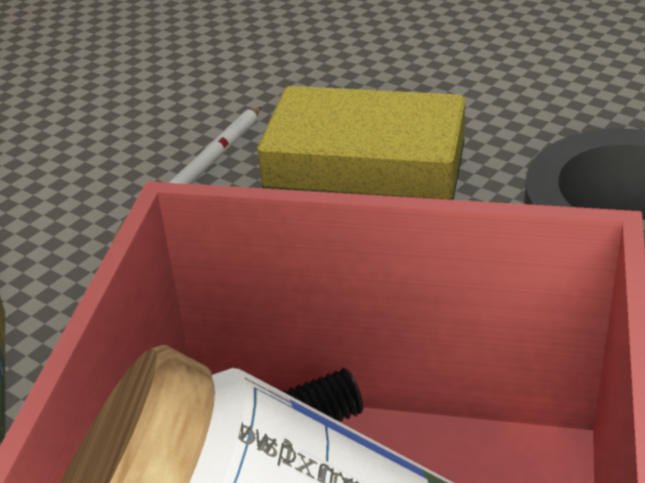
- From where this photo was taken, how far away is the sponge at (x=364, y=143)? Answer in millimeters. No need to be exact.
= 611
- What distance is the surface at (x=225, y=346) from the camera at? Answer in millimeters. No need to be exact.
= 483
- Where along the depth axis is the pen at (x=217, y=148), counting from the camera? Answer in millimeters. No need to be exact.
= 665
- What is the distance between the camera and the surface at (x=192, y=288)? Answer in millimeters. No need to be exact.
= 465
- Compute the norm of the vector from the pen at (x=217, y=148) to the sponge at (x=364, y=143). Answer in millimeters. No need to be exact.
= 106
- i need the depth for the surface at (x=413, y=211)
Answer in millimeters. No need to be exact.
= 416
